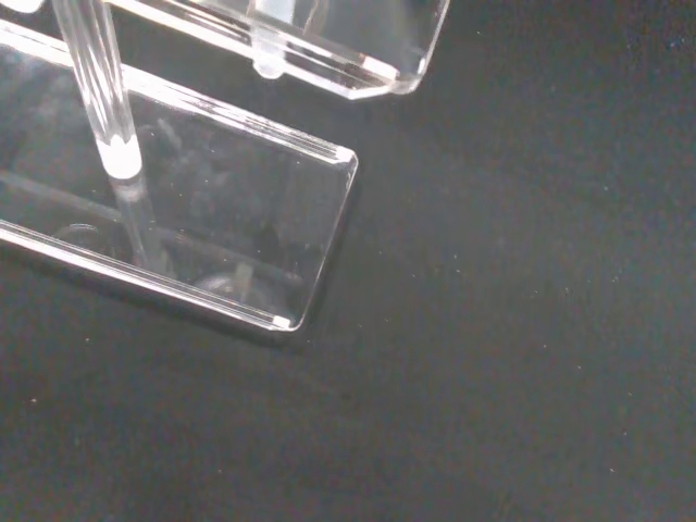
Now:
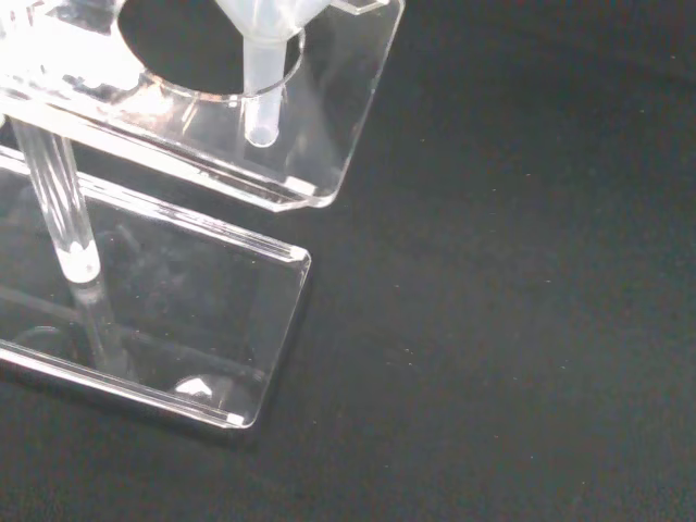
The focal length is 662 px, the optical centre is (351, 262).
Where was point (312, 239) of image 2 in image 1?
[358, 140]
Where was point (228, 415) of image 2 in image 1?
[274, 318]
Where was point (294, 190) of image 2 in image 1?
[374, 73]
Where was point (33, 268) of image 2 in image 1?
[72, 162]
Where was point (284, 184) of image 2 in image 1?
[362, 65]
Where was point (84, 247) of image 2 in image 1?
[125, 141]
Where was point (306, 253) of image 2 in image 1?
[352, 155]
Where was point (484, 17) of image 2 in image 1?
out of view
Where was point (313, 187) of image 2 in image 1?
[395, 70]
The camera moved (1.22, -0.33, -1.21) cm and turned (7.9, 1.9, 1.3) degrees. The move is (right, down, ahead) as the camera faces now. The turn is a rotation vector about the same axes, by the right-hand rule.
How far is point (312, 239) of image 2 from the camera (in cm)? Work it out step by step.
Match in image 1: (358, 140)
Lens distortion: small
Without the rotation = (358, 140) rotated by (-7.9, -1.9, -1.3) degrees = (334, 233)
Parallax in x = 334 − 312 = 22 px
Pixels from centre = 334 − 351 = -17 px
Depth = (focal length × move right − pixels from centre × move ahead) / parallax = (662 × 1.22 − (-17) × (-1.21)) / 22 = (807.64 − 20.57) / 22 = 787.07 / 22 = 35.8 cm
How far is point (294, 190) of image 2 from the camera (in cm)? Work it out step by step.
Match in image 1: (374, 73)
Lens distortion: small
Without the rotation = (374, 73) rotated by (-7.9, -1.9, -1.3) degrees = (349, 168)
Parallax in x = 349 − 294 = 55 px
Pixels from centre = 349 − 351 = -2 px
Depth = (focal length × move right − pixels from centre × move ahead) / parallax = (662 × 1.22 − (-2) × (-1.21)) / 55 = (807.64 − 2.42) / 55 = 805.22 / 55 = 14.6 cm
